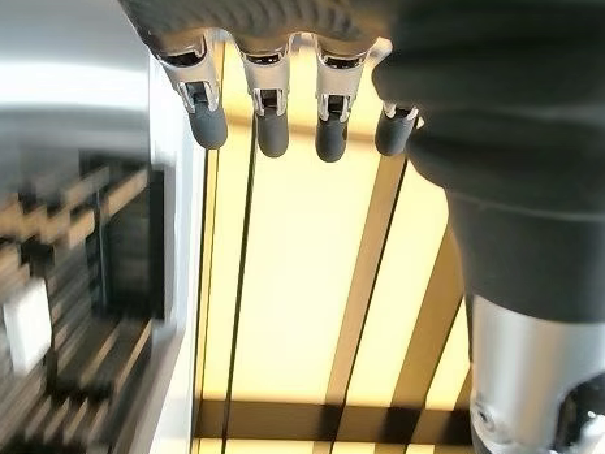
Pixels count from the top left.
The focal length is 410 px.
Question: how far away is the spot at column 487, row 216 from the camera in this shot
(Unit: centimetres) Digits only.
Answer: 6.1

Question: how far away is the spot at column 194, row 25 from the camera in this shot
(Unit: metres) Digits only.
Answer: 0.089

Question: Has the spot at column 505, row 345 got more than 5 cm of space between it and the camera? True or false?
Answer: true

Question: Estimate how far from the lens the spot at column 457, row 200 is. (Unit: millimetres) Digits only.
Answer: 65

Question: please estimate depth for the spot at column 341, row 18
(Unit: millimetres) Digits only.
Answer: 84

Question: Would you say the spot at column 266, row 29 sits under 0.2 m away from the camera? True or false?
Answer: true

